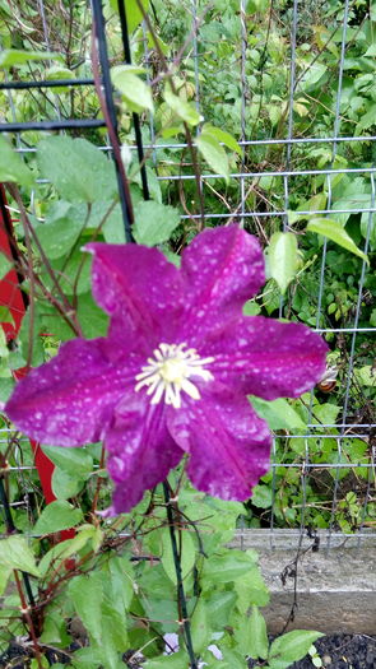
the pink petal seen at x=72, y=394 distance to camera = 456 mm
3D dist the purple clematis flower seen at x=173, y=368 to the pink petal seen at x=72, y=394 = 47 mm
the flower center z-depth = 470 mm
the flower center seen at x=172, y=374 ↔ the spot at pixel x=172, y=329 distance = 20 mm
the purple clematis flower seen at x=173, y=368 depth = 469 mm
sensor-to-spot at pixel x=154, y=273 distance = 452 mm
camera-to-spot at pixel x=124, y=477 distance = 466 mm
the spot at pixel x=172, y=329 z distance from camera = 466 mm
